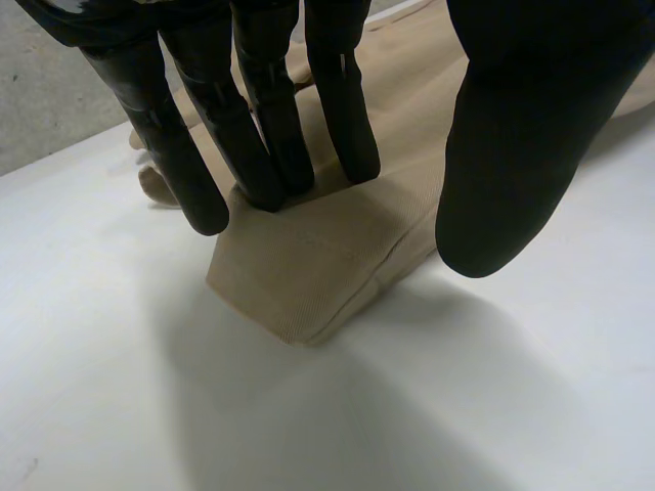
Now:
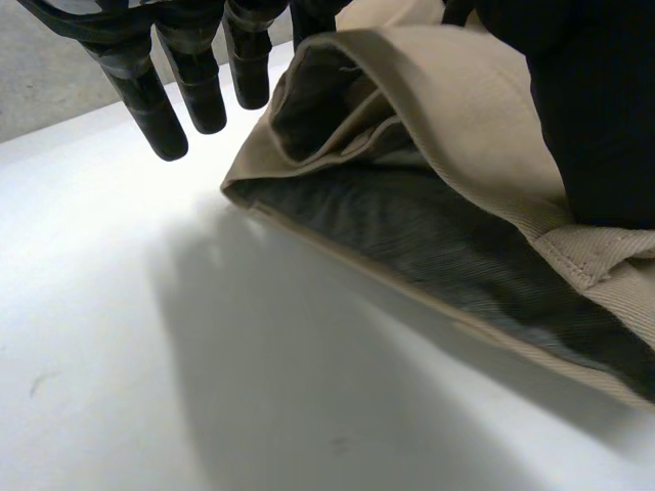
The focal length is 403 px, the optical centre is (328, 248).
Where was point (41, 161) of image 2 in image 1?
[102, 160]
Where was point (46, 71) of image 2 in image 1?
[93, 85]
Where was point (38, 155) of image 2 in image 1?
[97, 157]
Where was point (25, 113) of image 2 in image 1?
[75, 124]
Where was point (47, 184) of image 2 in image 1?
[117, 176]
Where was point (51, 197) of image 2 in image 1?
[125, 185]
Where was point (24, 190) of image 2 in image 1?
[96, 183]
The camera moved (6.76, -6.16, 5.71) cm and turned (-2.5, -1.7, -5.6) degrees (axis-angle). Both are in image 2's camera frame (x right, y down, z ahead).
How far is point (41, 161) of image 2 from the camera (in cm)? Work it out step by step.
In image 1: (102, 160)
Lens distortion: small
With the camera's turn undone = (102, 160) rotated by (2.5, 1.7, 5.6) degrees = (125, 122)
Shift in x = 125 - 41 = 84 px
Pixels from centre = 125 - 328 = -203 px
Depth = (focal length * move right - pixels from centre * move ahead) / shift = (403 * 6.76 - (-203) * 5.71) / 84 = (2724.28 - (-1159.13)) / 84 = 3883.41 / 84 = 46.2 cm
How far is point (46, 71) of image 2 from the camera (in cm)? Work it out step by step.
In image 1: (93, 85)
Lens distortion: small
With the camera's turn undone = (93, 85) rotated by (2.5, 1.7, 5.6) degrees = (122, 45)
Shift in x = 122 - 46 = 76 px
Pixels from centre = 122 - 328 = -206 px
Depth = (focal length * move right - pixels from centre * move ahead) / shift = (403 * 6.76 - (-206) * 5.71) / 76 = (2724.28 - (-1176.26)) / 76 = 3900.54 / 76 = 51.3 cm
